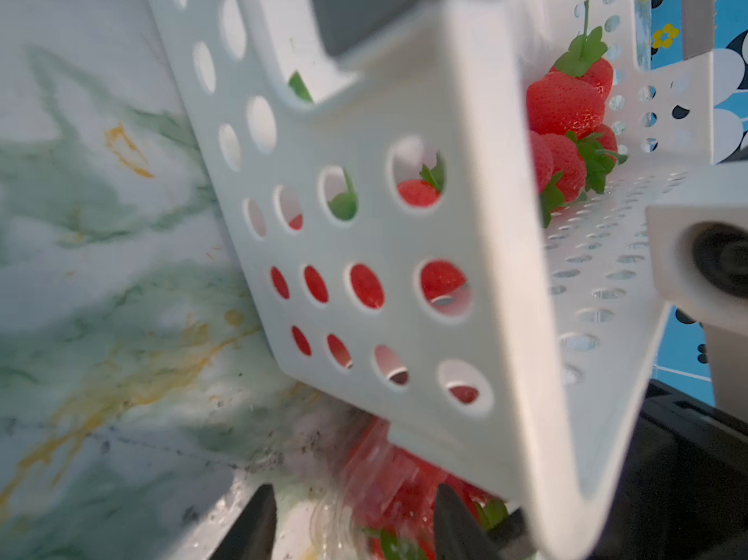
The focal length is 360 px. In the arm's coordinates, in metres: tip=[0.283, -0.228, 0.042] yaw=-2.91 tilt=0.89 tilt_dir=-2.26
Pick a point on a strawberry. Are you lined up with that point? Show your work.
Strawberry: pixel (567, 158)
Where the gripper would land if lowered straight down: (284, 471)
Gap right in the picture ≈ 0.144 m
Gap up in the picture ≈ 0.120 m
Picture right, in the arm's axes = (cos(yaw), sin(yaw)) = (cos(-2.91), sin(-2.91)) = (-0.973, -0.230)
Picture up, in the arm's axes = (-sin(yaw), cos(yaw)) = (0.230, -0.973)
Move = gap right * picture right + gap up * picture up = 0.144 * (-0.973, -0.230) + 0.120 * (0.230, -0.973) = (-0.113, -0.150) m
New position = tip + move = (0.283, -0.228) + (-0.113, -0.150) = (0.170, -0.378) m
Length of the move = sqrt((-0.113)^2 + (-0.150)^2) = 0.188 m
Lined up (within 0.02 m)? 0.188 >= 0.02, so no
